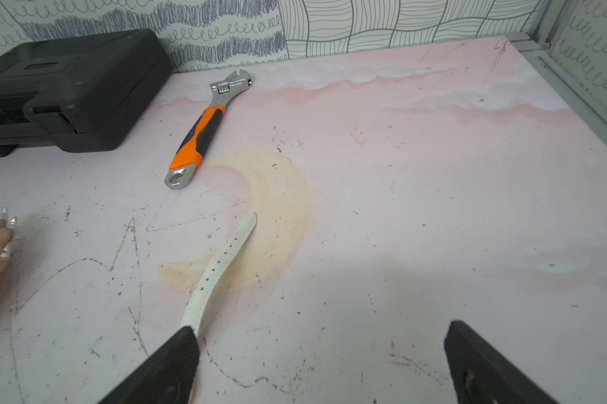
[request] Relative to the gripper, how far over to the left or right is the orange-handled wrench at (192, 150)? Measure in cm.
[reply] left by 13.8 cm
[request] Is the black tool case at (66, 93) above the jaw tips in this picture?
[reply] yes
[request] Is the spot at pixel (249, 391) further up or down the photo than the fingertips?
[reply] down
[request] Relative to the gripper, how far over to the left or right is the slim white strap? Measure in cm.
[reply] left by 7.3 cm
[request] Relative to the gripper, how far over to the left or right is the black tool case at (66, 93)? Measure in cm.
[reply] left by 27.7 cm
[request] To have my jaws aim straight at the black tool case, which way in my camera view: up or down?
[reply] up
